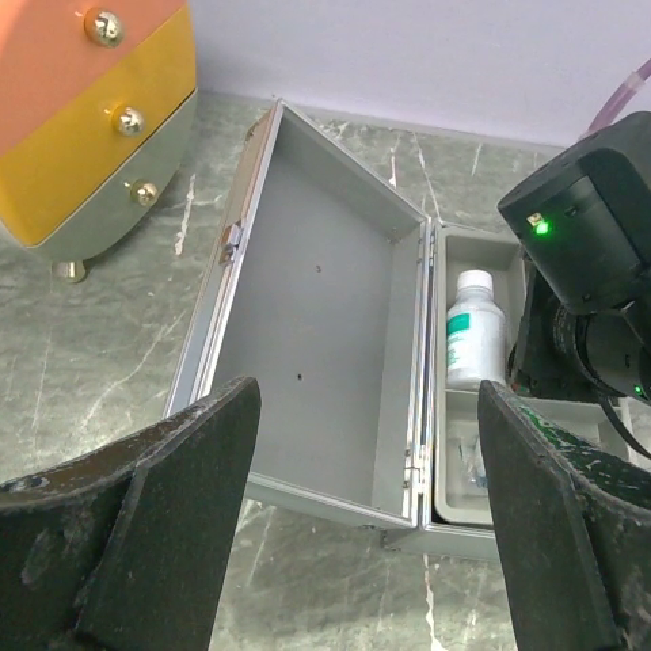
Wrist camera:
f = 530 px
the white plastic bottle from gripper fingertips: 0.270 m.
